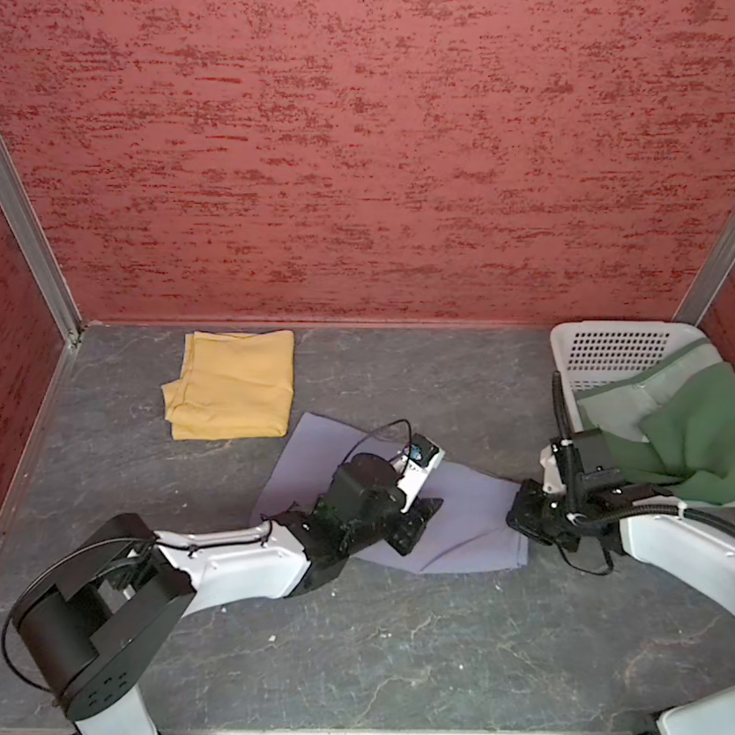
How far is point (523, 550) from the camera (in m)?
0.878
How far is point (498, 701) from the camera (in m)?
0.818
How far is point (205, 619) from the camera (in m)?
0.878
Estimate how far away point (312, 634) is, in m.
0.867
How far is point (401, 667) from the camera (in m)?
0.844
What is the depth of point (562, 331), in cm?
111.0
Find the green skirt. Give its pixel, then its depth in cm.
(688, 417), 100.2 cm
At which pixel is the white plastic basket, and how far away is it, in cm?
(584, 354), 114.4 cm
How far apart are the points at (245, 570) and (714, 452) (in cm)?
75.2
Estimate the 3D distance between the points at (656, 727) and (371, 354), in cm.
74.1
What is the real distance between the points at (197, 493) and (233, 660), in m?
0.271
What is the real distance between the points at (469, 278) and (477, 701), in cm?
71.3
